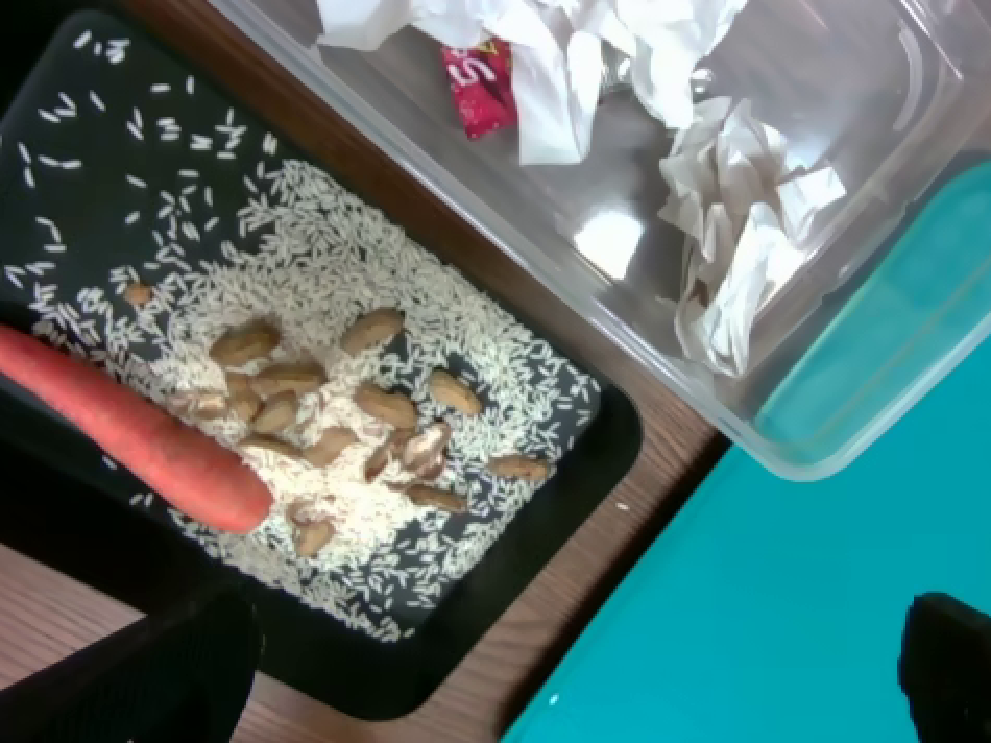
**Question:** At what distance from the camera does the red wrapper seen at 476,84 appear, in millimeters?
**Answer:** 227

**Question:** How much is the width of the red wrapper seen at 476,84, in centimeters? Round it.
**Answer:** 2

